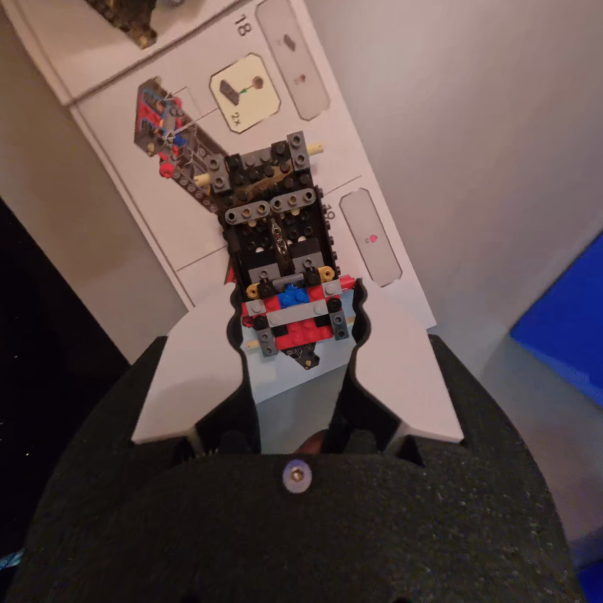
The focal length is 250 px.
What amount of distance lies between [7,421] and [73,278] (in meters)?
0.106

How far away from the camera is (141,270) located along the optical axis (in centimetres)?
14.7

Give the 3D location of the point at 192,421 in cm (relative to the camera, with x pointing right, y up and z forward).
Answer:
(-2.7, -3.0, 6.3)

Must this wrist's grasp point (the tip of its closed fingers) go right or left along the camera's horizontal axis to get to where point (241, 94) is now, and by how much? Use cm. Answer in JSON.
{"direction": "left", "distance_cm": 2.9}

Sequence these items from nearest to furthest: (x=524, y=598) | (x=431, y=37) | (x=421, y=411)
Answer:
(x=524, y=598)
(x=421, y=411)
(x=431, y=37)

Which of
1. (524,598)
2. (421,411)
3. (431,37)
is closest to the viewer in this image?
(524,598)

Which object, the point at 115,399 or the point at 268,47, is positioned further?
the point at 268,47

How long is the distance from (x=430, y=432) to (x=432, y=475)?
12 mm

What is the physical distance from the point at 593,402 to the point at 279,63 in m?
0.268

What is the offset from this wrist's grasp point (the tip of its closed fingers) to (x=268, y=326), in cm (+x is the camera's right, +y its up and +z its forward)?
(-1.6, -2.3, -0.8)

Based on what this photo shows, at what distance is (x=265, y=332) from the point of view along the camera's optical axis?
0.137 metres

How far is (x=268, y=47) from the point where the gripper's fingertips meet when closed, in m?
0.118

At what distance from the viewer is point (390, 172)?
0.136 m

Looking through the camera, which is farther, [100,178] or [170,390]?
[100,178]

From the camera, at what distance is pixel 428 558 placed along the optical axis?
4.0 cm

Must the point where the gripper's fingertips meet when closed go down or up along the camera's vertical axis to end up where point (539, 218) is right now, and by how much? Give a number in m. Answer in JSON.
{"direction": "up", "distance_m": 0.036}

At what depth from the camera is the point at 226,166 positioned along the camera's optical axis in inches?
5.08

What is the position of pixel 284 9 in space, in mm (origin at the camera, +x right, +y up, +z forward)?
(-8, 140, 122)

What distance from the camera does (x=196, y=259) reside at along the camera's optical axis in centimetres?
14.5

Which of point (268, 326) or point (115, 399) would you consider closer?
point (115, 399)

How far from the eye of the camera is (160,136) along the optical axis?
13.2 centimetres

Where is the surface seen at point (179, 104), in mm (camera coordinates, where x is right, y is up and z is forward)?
(-63, 101, 130)

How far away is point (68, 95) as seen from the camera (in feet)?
0.424

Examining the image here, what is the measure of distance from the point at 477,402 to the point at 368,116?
139mm

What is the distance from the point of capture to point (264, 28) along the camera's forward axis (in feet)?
0.404

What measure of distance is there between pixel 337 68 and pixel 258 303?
4.93 inches

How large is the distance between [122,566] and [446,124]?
0.192m
